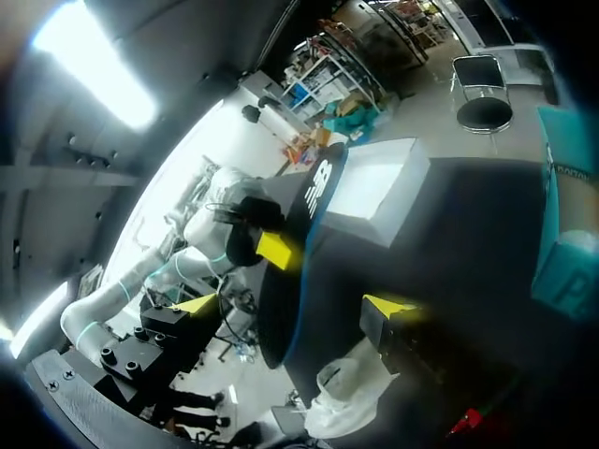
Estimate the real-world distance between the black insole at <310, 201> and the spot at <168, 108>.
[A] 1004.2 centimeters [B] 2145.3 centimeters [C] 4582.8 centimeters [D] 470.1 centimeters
[D]
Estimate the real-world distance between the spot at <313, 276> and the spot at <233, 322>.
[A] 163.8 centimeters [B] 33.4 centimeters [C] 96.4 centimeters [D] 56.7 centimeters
[A]
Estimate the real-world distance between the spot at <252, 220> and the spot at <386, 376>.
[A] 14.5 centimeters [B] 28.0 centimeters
[B]
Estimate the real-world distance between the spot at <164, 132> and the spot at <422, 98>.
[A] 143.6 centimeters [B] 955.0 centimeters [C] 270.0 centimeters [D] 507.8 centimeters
[D]
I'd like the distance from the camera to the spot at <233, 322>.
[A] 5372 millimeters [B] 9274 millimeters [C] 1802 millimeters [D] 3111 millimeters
[C]
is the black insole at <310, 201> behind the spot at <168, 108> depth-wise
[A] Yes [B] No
[B]
